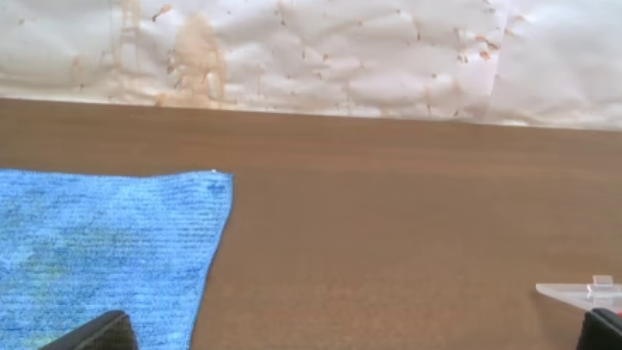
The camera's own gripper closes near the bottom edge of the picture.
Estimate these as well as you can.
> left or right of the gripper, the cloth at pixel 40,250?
left
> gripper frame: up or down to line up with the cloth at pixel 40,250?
down
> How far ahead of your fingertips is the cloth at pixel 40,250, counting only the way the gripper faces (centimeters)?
19.2
